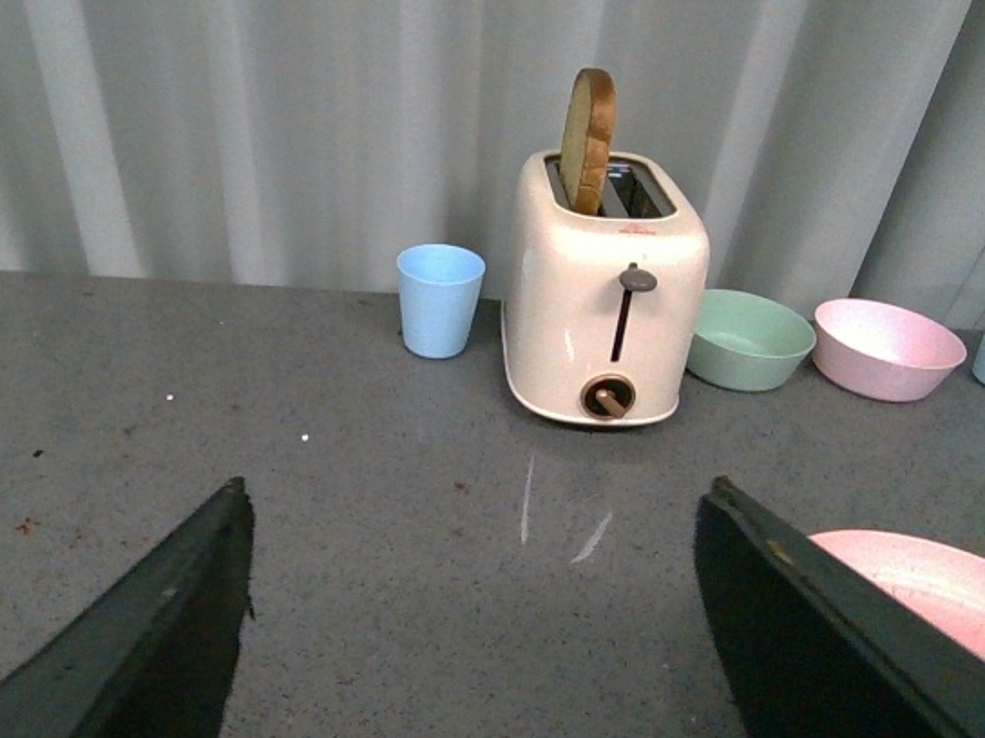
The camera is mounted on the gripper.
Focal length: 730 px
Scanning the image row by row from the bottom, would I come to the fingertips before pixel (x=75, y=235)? yes
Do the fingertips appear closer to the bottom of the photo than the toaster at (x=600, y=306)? yes
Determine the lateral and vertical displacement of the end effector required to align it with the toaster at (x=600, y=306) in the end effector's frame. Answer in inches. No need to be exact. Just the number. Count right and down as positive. [5, 6]
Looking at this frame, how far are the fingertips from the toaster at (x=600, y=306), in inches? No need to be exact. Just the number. 17
